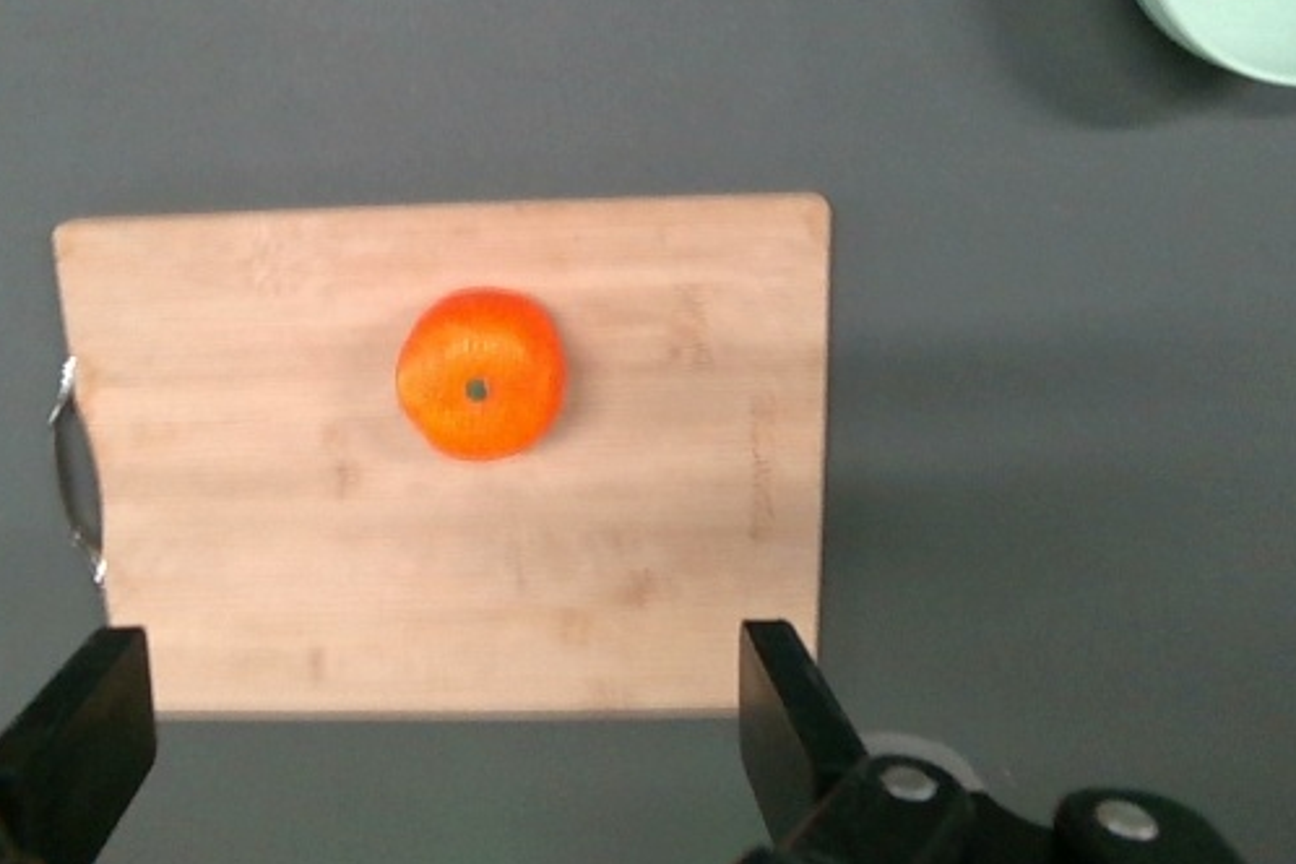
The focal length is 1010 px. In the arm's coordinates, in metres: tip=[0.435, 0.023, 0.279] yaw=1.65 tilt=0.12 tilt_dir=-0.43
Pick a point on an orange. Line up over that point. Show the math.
Orange: at (480, 373)
Going straight down, the gripper lands at: (520, 359)
Offset right in the picture ≈ -0.014 m
Offset up in the picture ≈ -0.005 m
Picture right, in the arm's axes = (cos(yaw), sin(yaw)) = (cos(1.65), sin(1.65)) = (-0.079, 0.997)
Picture up, in the arm's axes = (-sin(yaw), cos(yaw)) = (-0.997, -0.079)
Move = offset right × picture right + offset up × picture up = -0.014 × (-0.079, 0.997) + (-0.005) × (-0.997, -0.079) = (0.006, -0.014) m
New position = tip + move = (0.435, 0.023) + (0.006, -0.014) = (0.441, 0.009) m
Distance to move = √(0.006² + (-0.014)²) = 0.015 m
Lined up already (within 0.02 m)? 0.015 < 0.02, so yes
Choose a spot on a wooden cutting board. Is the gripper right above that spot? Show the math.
Wooden cutting board: at (305, 558)
Going straight down, the gripper lands at: (520, 359)
Offset right in the picture ≈ -0.104 m
Offset up in the picture ≈ -0.109 m
Picture right, in the arm's axes = (cos(yaw), sin(yaw)) = (cos(1.65), sin(1.65)) = (-0.079, 0.997)
Picture up, in the arm's axes = (-sin(yaw), cos(yaw)) = (-0.997, -0.079)
Move = offset right × picture right + offset up × picture up = -0.104 × (-0.079, 0.997) + (-0.109) × (-0.997, -0.079) = (0.117, -0.095) m
New position = tip + move = (0.435, 0.023) + (0.117, -0.095) = (0.552, -0.072) m
Distance to move = √(0.117² + (-0.095)²) = 0.151 m
Lined up (within 0.02 m)? 0.151 ≥ 0.02, so no
